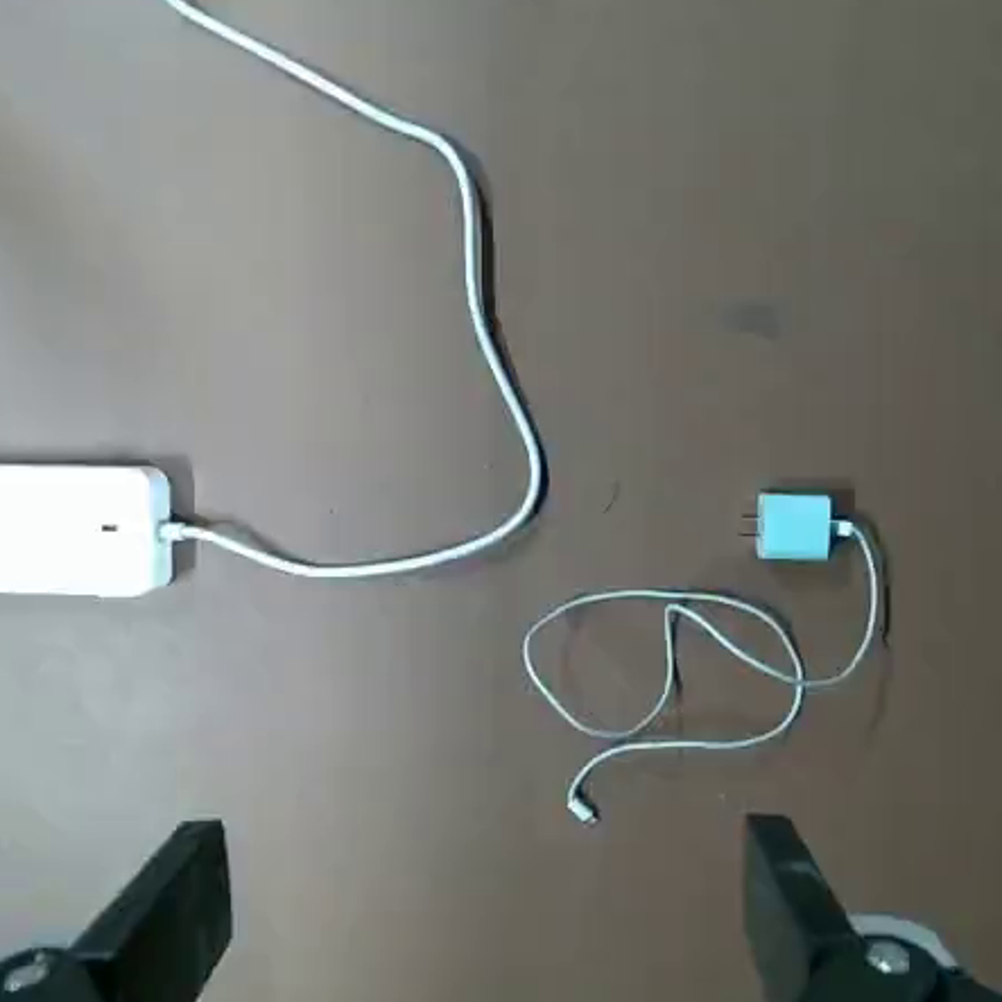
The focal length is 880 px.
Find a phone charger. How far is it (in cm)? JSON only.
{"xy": [73, 530], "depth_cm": 59.0}
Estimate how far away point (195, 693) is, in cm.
62.7
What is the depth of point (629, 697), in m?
0.61
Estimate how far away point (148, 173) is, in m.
0.59
